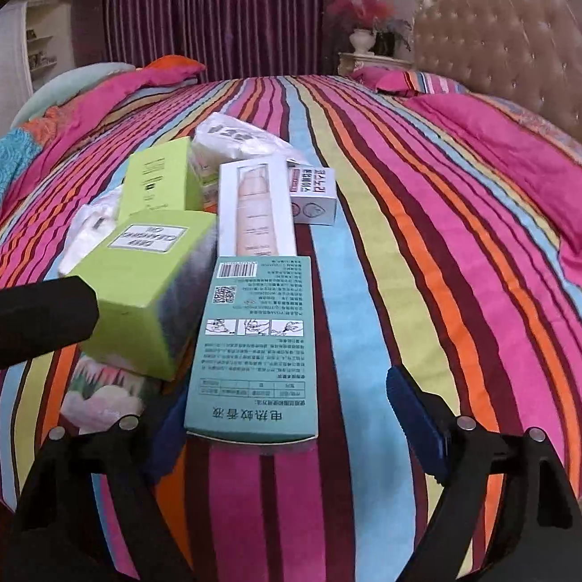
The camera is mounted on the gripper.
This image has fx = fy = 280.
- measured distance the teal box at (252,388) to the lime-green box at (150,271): 6.3 centimeters.
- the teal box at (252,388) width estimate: 4.5 centimeters.
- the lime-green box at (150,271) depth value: 10.2 centimeters.
